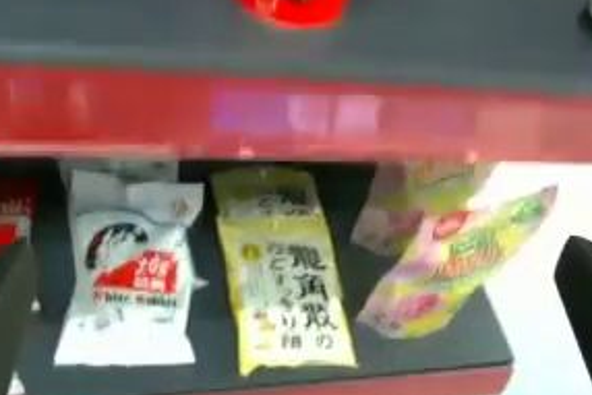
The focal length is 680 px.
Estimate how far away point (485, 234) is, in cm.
69.5
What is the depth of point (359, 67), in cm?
35.2
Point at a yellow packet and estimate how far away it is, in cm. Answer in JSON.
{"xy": [464, 242], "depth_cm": 69.1}
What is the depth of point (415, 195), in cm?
79.5
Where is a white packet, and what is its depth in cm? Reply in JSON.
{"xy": [125, 325], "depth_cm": 70.5}
